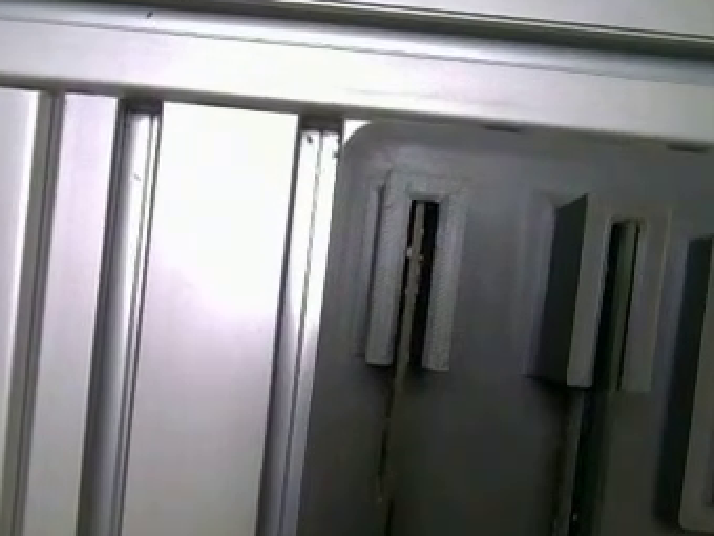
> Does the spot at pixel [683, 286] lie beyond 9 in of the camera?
No.
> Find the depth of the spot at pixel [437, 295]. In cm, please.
14.8 cm.
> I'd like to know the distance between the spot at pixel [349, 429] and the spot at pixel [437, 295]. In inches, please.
1.5 in.
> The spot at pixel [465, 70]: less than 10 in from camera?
Yes.
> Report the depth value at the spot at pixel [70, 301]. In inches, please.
6.8 in.
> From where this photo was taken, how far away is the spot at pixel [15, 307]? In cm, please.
17.2 cm.
